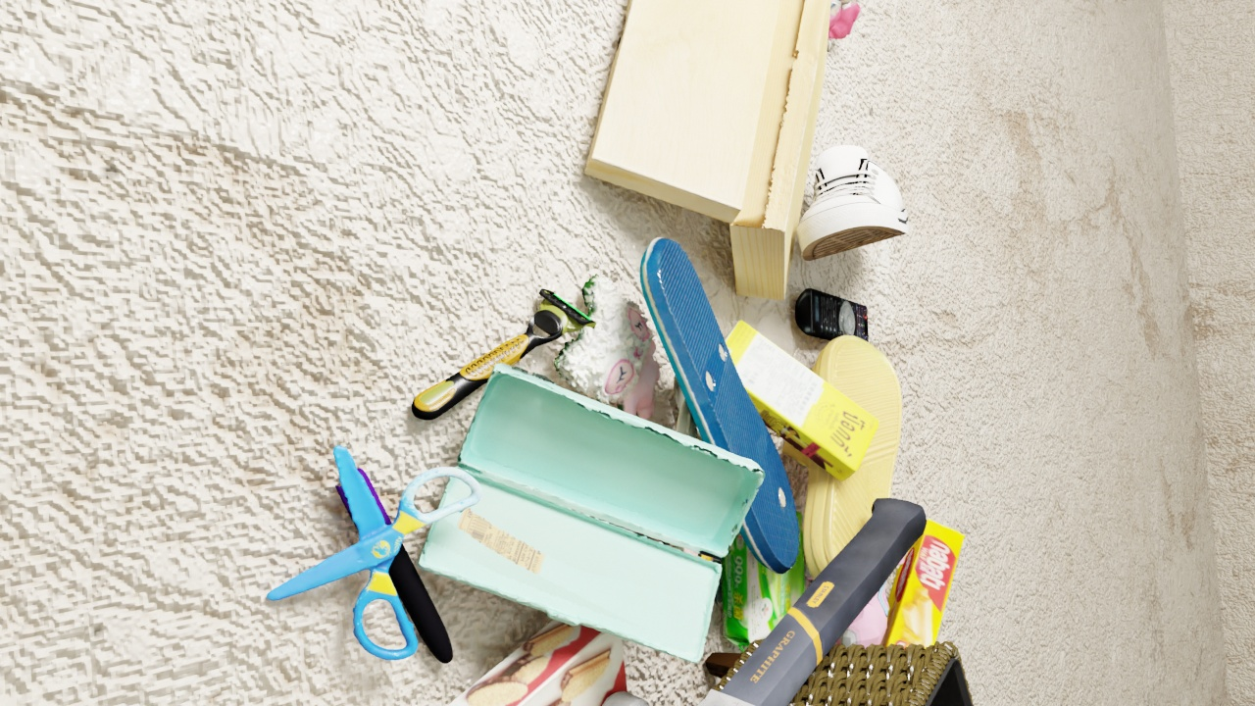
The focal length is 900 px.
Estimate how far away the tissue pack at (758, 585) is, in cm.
76.9
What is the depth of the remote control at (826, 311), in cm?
90.6
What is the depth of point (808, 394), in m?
0.744
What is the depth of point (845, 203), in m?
0.788
